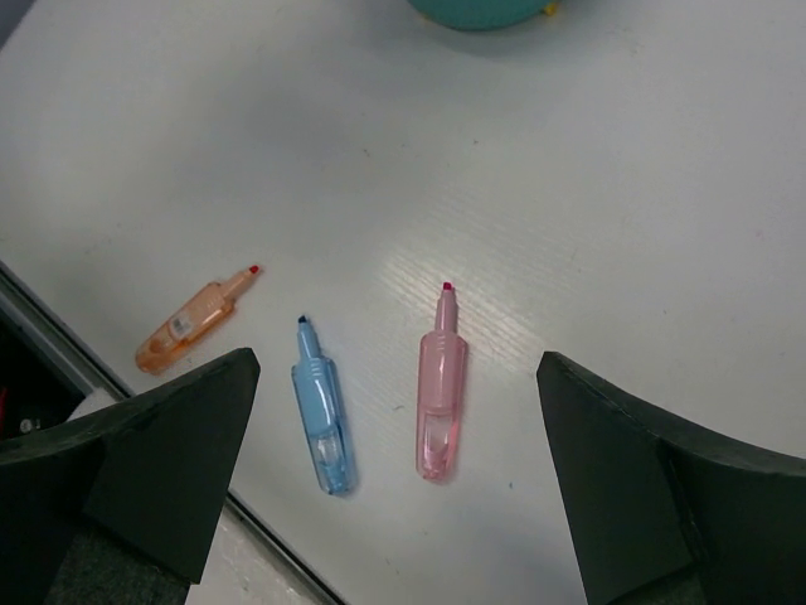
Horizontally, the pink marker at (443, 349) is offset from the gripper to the right.
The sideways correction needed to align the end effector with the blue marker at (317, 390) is 54 millimeters to the left.
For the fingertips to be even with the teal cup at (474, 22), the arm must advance 262 millimeters.
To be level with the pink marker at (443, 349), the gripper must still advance 83 millimeters.
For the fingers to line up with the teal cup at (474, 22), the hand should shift 43 millimeters to the right.
